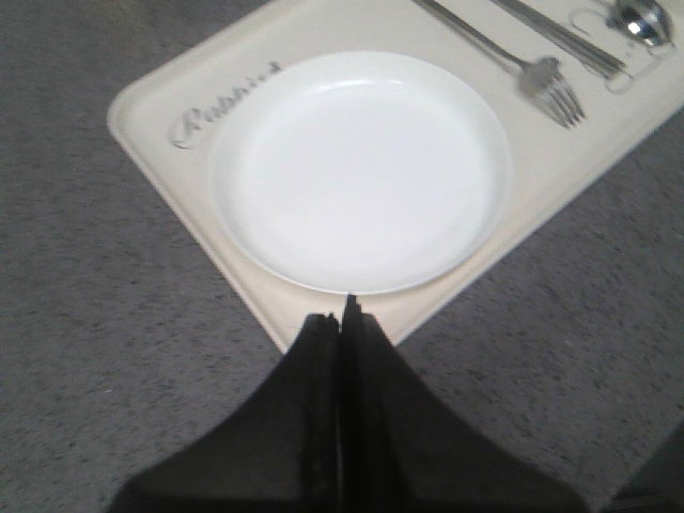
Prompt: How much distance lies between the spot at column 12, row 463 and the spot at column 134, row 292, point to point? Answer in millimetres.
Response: Approximately 104 mm.

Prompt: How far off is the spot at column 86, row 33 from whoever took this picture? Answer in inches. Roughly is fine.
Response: Approximately 18 in.

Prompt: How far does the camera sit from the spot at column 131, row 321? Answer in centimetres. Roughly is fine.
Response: Approximately 30 cm.

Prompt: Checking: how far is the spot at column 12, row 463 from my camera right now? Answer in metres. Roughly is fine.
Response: Approximately 0.27 m.

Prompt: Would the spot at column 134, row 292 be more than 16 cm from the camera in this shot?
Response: Yes.

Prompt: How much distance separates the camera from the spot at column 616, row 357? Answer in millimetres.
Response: Approximately 268 mm.

